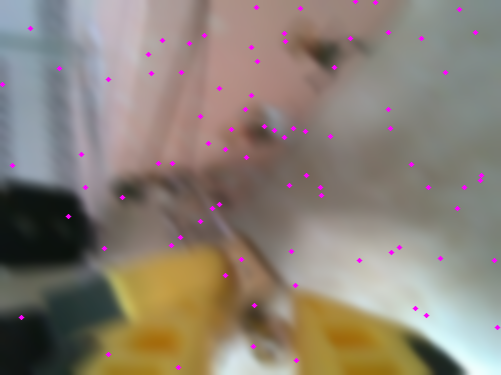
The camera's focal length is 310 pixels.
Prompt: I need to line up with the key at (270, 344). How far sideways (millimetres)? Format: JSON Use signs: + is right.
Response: {"right_mm": 6}

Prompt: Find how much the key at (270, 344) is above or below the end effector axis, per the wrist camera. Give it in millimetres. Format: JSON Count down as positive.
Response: {"down_mm": 12}

